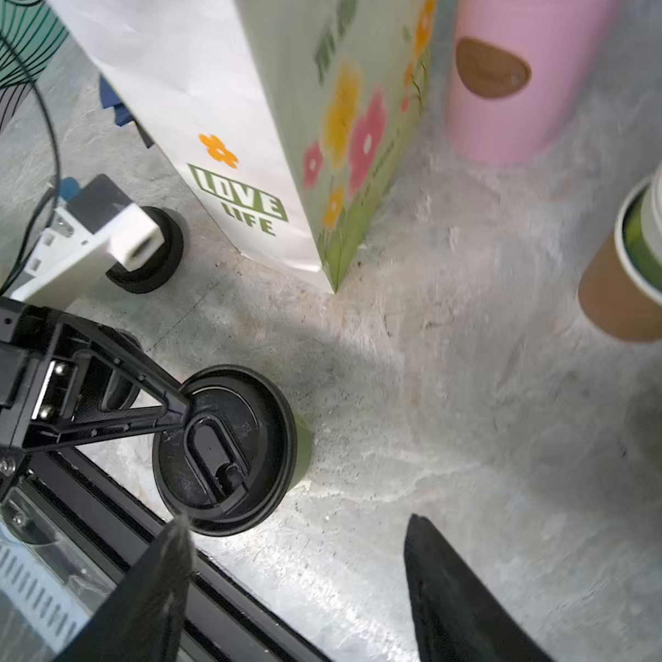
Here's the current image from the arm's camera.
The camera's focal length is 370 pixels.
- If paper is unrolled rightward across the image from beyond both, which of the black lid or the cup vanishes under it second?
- the cup
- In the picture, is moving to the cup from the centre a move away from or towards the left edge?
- away from
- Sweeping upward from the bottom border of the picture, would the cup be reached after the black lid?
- yes
